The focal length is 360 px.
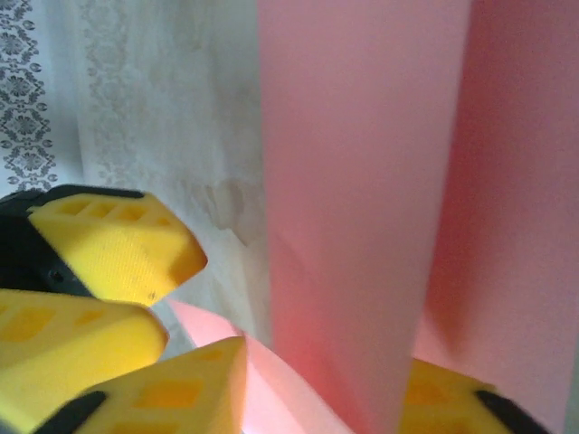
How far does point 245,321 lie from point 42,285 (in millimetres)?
87

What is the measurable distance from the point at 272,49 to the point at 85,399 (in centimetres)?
11.1

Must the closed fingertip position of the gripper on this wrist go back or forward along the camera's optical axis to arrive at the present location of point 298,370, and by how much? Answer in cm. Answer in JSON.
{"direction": "forward", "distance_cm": 3.9}

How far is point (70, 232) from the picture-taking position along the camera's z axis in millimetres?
128

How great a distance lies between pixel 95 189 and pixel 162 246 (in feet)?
0.15

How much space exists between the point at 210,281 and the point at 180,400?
0.438 feet

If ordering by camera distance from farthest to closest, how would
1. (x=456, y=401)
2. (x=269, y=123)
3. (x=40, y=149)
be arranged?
1. (x=40, y=149)
2. (x=269, y=123)
3. (x=456, y=401)

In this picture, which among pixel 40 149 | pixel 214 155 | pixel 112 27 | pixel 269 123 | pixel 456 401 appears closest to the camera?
pixel 456 401

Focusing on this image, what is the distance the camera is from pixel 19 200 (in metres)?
0.14

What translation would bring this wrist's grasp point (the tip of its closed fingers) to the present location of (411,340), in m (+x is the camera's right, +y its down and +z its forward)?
(0.030, -0.005, -0.003)

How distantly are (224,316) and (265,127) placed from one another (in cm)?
10.6

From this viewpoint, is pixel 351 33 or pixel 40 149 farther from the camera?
pixel 40 149

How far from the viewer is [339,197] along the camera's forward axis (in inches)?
4.11

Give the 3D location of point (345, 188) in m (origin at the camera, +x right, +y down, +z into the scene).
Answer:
(0.016, -0.009, 0.102)

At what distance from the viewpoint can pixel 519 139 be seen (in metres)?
0.06

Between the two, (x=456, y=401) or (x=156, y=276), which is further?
(x=156, y=276)

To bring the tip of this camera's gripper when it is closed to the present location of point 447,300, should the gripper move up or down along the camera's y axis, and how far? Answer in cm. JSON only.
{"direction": "up", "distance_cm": 1.7}

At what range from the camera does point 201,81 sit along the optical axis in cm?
16.8

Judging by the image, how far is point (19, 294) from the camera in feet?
0.31

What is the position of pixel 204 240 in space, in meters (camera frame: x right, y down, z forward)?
(-0.046, 0.011, 0.195)

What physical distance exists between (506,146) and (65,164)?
70.9cm

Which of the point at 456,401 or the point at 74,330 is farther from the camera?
the point at 74,330

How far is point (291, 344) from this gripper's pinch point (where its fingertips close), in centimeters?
4.6

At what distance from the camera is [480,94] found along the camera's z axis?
6.8 cm

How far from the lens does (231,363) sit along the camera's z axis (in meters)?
0.07

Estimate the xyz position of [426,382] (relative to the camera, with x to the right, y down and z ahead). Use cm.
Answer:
(2.7, 3.1, 6.9)

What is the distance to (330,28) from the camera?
0.10m
